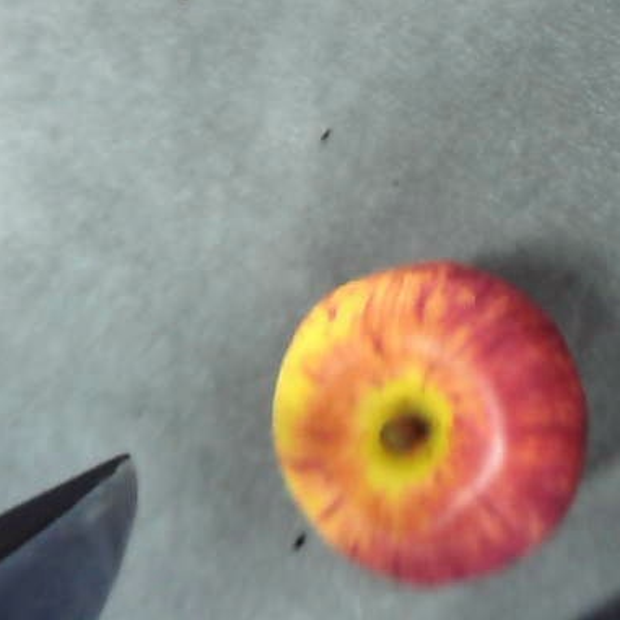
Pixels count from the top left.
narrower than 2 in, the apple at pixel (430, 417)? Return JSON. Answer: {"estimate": false}
